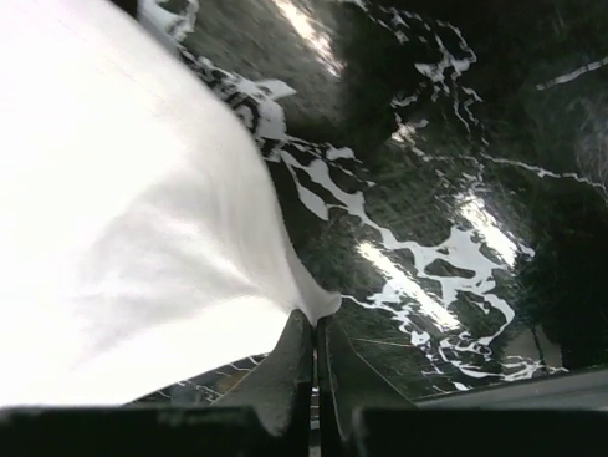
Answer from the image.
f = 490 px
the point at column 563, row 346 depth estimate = 20 centimetres
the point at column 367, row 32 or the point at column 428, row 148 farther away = The point at column 428, row 148
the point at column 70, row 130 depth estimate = 15 centimetres
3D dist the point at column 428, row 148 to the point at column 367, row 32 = 4 centimetres
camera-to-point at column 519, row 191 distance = 14 centimetres
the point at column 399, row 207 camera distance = 15 centimetres
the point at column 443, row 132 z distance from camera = 13 centimetres
